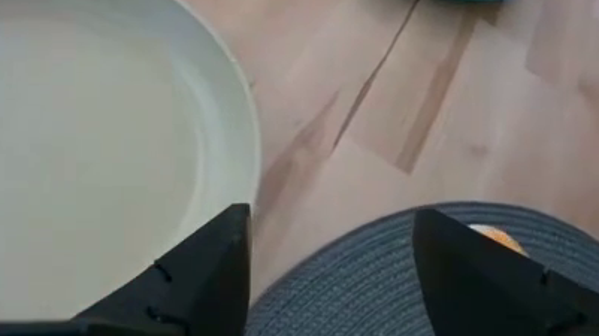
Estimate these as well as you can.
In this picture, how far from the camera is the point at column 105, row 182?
214 millimetres
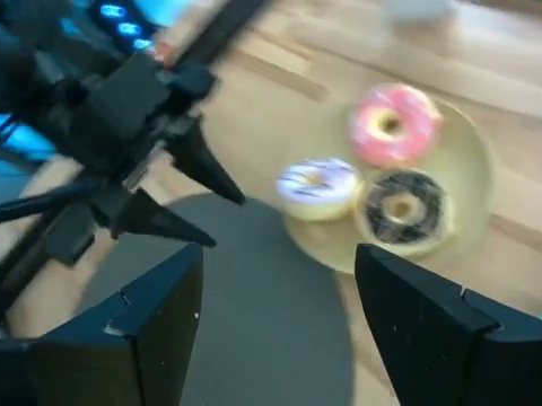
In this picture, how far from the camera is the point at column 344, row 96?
440 millimetres
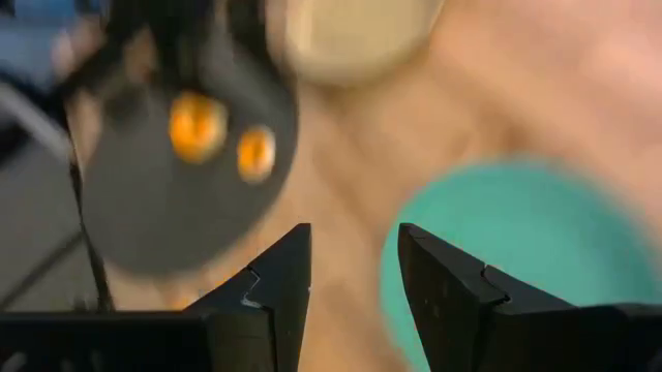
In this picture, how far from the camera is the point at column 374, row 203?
337 millimetres
